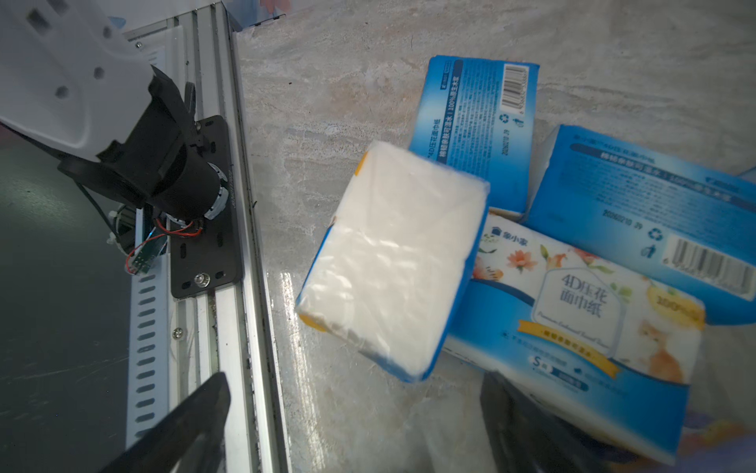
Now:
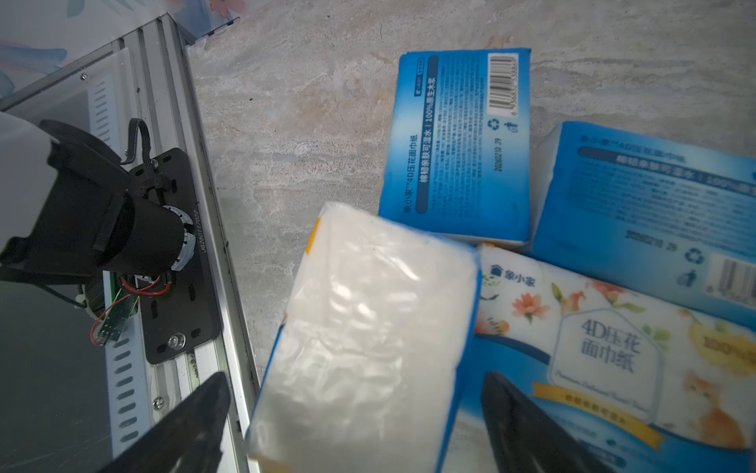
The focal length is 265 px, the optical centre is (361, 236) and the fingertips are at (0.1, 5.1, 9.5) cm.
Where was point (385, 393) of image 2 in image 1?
[410, 273]
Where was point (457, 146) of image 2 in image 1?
[472, 132]
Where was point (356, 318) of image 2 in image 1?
[392, 221]
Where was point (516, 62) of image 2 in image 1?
[526, 73]
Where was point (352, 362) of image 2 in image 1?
[386, 250]
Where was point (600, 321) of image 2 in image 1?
[577, 276]
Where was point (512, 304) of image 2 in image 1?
[507, 257]
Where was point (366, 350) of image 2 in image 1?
[398, 243]
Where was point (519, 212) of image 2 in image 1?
[519, 188]
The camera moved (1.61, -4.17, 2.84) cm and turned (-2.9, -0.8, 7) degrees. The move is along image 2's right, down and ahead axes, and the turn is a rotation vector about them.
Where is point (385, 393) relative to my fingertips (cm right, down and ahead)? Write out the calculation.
Same point in image 1: (410, 273)
Lens distortion: small
Without the rotation = (410, 273) rotated by (2.9, 0.8, -7) degrees = (417, 253)
Disparity in y = 253 - 393 = -140 px
Pixels from centre = 253 - 236 = 17 px
Depth = (focal length · move down - pixels from centre · move ahead) / disparity = (265 · (-4.17) - 17 · 2.84) / (-140) = (-1105.05 - 48.28) / (-140) = -1153.33 / (-140) = 8.2 cm
Right of the camera ≈ 0.8 cm
Down from the camera ≈ 4.6 cm
From the fingertips = (right, down, depth) - fingertips = (0.8, 4.6, 8.2) - (0.1, 5.1, 9.5) = (0.7, -0.5, -1.3) cm
Between the fingers? yes
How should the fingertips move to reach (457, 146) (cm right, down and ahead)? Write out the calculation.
Same point in image 1: (472, 132)
Lens distortion: small
Without the rotation = (472, 132) rotated by (2.9, 0.8, -7) degrees = (464, 102)
Disparity in y = 102 - 146 = -44 px
Pixels from centre = 102 - 236 = -134 px
Depth = (focal length · move down - pixels from centre · move ahead) / disparity = (265 · (-4.17) - (-134) · 2.84) / (-44) = (-1105.05 - (-380.56)) / (-44) = -724.49 / (-44) = 16.5 cm
Right of the camera ≈ 6.0 cm
Down from the camera ≈ -5.3 cm
From the fingertips = (right, down, depth) - fingertips = (6.0, -5.3, 16.5) - (0.1, 5.1, 9.5) = (5.9, -10.4, 7.0) cm
Between the fingers? no
